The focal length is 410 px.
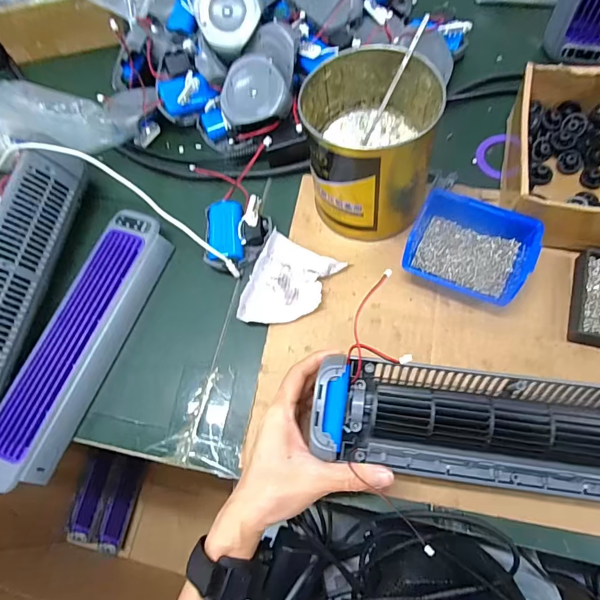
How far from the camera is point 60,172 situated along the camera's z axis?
1.569ft

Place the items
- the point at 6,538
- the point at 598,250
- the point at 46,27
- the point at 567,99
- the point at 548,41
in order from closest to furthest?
the point at 598,250
the point at 567,99
the point at 548,41
the point at 46,27
the point at 6,538

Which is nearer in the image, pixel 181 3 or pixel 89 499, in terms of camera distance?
pixel 181 3

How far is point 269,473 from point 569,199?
1.298 ft

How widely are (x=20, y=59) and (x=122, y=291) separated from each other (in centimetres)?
42.2

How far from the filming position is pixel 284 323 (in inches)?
16.52

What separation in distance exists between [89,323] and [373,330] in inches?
11.38

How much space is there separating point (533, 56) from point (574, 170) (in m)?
0.201

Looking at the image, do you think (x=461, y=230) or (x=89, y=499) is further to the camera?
(x=89, y=499)

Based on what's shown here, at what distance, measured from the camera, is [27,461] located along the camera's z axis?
38.0cm

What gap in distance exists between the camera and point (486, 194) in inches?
17.60

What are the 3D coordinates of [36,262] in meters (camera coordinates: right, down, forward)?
(-0.274, -0.036, 0.451)

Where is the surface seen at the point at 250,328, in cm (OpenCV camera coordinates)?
(-4.9, 3.1, 42.4)

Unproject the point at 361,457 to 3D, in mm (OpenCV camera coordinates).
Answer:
(48, 123, 306)

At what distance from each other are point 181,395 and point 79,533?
0.832 meters

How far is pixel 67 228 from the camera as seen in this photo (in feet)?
1.602

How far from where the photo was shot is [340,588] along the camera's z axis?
1.306 feet

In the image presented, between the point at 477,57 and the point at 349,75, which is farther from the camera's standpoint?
the point at 477,57

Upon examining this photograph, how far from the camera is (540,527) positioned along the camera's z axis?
316 mm

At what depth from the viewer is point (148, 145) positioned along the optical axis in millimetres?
541

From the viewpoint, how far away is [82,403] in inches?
16.18

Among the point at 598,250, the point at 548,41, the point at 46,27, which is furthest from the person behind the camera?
the point at 46,27

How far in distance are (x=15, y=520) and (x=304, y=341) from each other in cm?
81.9
